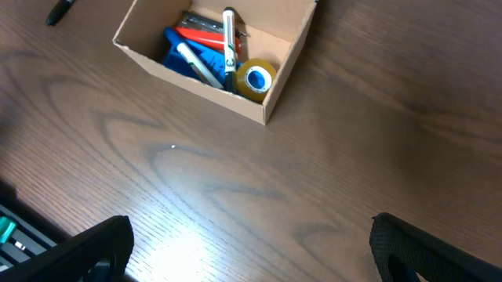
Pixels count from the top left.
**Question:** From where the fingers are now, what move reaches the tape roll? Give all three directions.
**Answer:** 0.9cm right, then 1.2cm up, then 27.0cm forward.

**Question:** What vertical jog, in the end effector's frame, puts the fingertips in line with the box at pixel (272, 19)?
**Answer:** 7.7cm up.

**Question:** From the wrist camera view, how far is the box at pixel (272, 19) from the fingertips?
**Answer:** 31.9cm.

